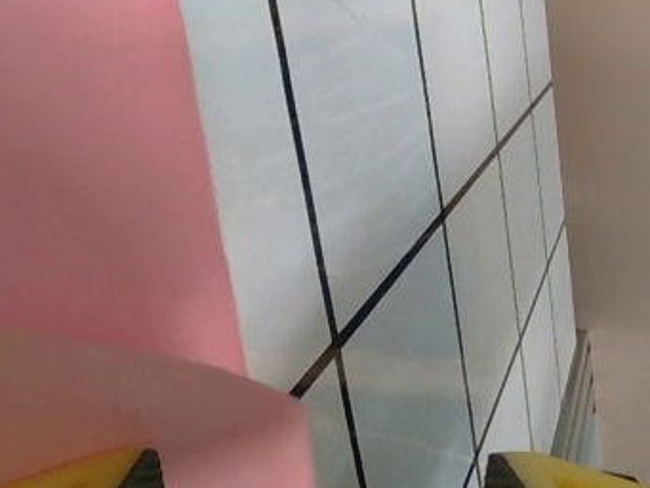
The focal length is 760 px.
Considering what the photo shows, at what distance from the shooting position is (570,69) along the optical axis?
1.845ft

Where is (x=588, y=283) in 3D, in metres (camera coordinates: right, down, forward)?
(0.214, 0.031, 0.619)

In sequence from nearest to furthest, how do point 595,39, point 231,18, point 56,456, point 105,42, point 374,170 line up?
point 56,456
point 105,42
point 231,18
point 374,170
point 595,39

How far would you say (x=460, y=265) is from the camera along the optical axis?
290 mm

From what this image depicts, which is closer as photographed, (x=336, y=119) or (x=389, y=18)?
(x=336, y=119)

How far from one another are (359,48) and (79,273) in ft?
0.400

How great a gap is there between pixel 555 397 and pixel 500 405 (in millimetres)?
161

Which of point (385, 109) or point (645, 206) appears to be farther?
point (645, 206)

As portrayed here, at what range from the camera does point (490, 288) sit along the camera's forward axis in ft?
1.097

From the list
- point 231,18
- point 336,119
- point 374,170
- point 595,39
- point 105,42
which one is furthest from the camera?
point 595,39

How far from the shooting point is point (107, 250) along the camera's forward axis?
0.112m

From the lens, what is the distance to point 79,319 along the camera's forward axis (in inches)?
4.20

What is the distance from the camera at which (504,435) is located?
0.347 metres

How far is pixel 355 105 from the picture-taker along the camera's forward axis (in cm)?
20.2

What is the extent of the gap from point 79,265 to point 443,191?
18.4cm

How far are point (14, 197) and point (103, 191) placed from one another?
0.057 ft

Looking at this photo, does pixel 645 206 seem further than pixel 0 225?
Yes

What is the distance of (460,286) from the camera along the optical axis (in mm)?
289

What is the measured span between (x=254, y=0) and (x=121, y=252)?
0.067 metres

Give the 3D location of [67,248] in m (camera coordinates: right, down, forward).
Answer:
(-0.036, 0.001, 0.105)

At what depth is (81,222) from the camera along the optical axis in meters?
0.107

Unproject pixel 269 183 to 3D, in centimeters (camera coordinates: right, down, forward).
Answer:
(-1.2, -1.3, 15.9)
